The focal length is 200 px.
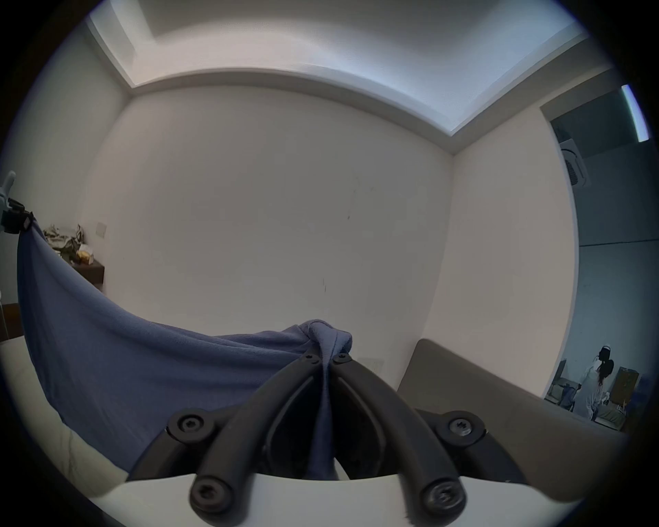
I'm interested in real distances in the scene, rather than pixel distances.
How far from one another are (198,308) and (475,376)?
4.605 feet

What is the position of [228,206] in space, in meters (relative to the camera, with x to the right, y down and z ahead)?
(-0.559, -0.318, 0.958)

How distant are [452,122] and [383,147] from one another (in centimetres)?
71.1

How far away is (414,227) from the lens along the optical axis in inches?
43.65

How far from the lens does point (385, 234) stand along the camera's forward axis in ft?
3.543

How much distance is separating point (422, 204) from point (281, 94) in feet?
4.074

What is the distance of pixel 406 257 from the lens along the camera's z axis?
3.595 feet

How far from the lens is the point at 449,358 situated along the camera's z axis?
762mm

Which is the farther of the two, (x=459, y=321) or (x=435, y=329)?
(x=435, y=329)

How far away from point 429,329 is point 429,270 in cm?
36.2

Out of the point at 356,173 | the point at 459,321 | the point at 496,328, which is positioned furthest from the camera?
the point at 356,173

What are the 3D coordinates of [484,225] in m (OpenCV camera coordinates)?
(0.838, -0.207, 0.826)

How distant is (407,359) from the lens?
108.4cm

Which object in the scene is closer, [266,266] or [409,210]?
[266,266]

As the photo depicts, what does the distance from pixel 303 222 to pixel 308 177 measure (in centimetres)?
26.4

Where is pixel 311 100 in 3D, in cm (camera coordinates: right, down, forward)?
(-12.6, -113.1, 103.5)

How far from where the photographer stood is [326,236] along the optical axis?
1.032 metres

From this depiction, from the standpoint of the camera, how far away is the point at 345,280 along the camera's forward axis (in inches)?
41.00

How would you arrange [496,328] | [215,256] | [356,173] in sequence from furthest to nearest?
[356,173], [215,256], [496,328]

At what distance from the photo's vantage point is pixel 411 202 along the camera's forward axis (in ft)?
3.645

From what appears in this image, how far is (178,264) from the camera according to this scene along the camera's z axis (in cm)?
90.8

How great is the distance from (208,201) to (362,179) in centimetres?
90.5
